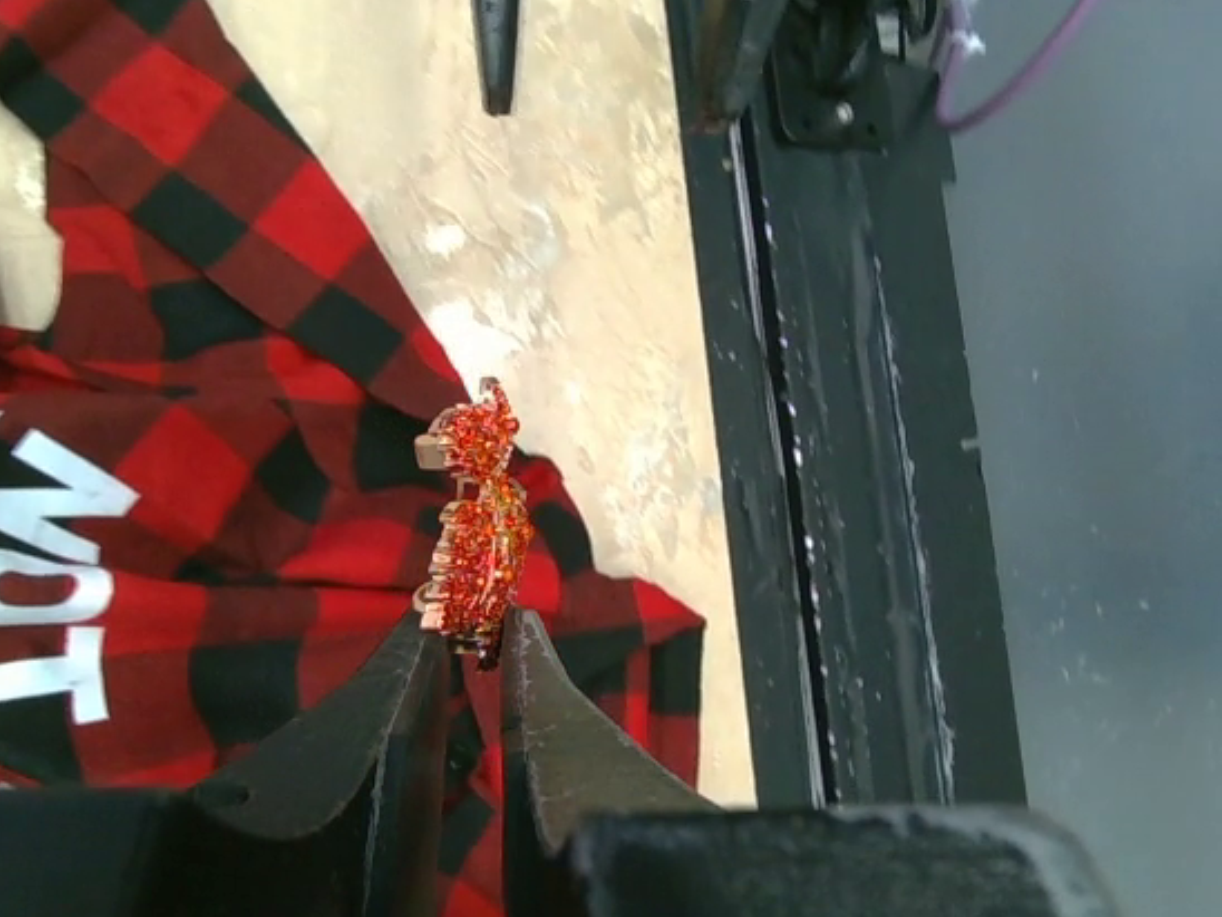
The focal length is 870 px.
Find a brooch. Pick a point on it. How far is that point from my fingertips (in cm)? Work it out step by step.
Where the fingertips would meet: at (474, 626), depth ~ 14.8 cm
Brooch: at (473, 525), depth ~ 13.3 cm
Ahead = object depth - fingertip depth = 13.3 - 14.8 = -1.5 cm
Right of the fingertips ~ 0.1 cm
Down from the fingertips ~ -1.8 cm
Distance = sqrt(ahead**2 + right**2 + down**2) = sqrt((-1.5)**2 + 0.1**2 + (-1.8)**2) = 2.3 cm
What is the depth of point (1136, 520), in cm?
48.0
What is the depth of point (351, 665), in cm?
31.2
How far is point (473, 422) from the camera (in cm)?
13.7
